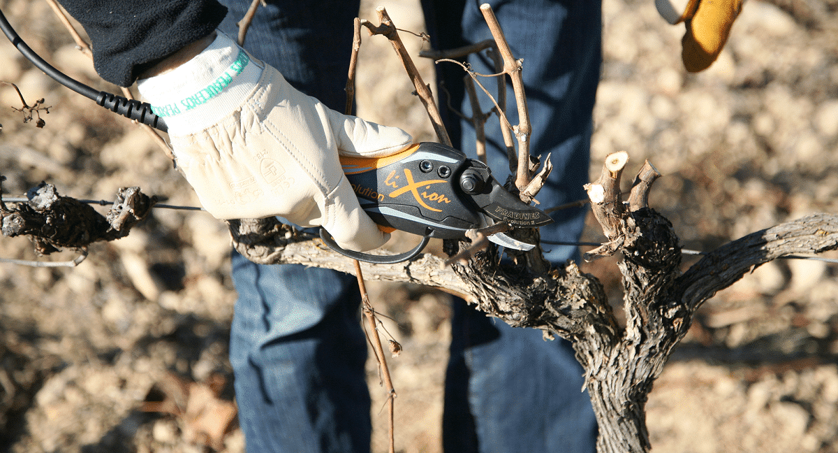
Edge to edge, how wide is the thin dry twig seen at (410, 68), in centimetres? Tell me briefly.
About 0.7 cm.
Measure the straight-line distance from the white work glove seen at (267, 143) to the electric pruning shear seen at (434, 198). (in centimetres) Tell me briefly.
Estimated: 14.1 cm.
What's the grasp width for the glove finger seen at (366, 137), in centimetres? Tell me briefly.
I'd estimate 2.9 cm.
